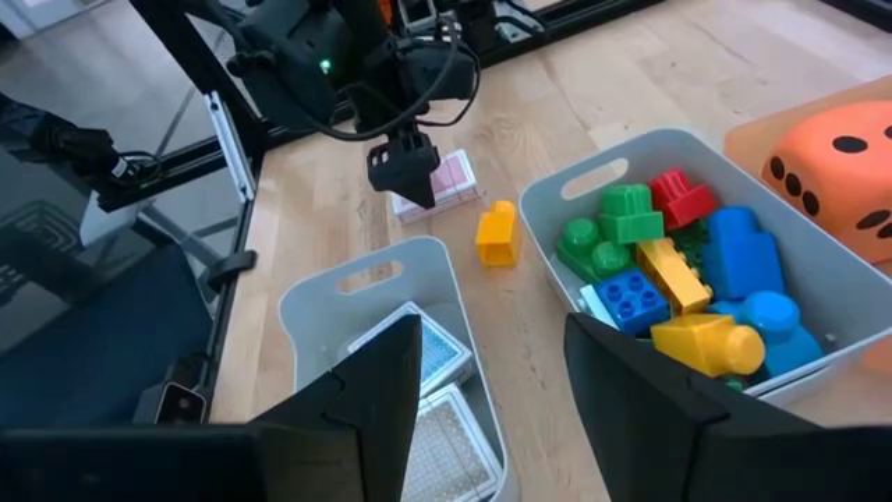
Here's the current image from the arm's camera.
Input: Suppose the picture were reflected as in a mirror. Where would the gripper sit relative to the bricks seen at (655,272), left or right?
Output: right
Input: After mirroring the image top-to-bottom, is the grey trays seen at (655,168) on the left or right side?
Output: right
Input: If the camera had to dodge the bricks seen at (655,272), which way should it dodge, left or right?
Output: left
